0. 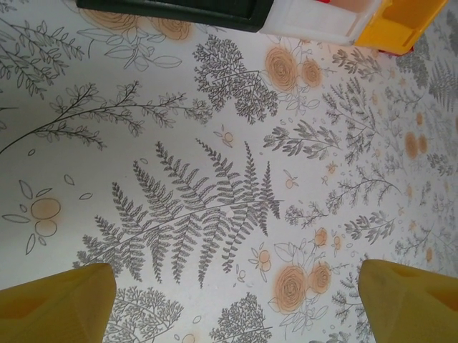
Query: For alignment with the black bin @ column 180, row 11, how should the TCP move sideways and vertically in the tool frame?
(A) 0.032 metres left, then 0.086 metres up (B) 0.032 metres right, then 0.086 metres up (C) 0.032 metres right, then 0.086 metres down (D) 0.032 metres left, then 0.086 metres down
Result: (A) 0.032 metres left, then 0.086 metres up
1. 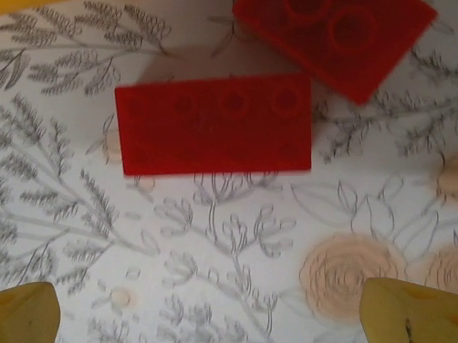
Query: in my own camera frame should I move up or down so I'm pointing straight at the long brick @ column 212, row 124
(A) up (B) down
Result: (A) up
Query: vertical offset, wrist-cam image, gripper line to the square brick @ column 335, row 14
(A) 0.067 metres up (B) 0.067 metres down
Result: (A) 0.067 metres up
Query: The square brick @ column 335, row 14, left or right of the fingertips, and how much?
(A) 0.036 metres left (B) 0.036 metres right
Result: (B) 0.036 metres right
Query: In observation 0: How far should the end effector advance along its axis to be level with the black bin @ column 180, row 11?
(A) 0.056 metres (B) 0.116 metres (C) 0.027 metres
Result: (B) 0.116 metres
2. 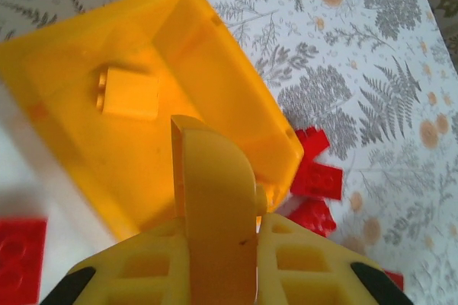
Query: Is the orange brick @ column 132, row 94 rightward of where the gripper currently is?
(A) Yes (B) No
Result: (B) No
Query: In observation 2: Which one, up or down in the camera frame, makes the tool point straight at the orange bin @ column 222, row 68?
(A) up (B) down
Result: (A) up
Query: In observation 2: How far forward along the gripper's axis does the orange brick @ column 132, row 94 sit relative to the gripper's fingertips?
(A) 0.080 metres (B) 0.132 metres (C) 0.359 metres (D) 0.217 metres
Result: (B) 0.132 metres
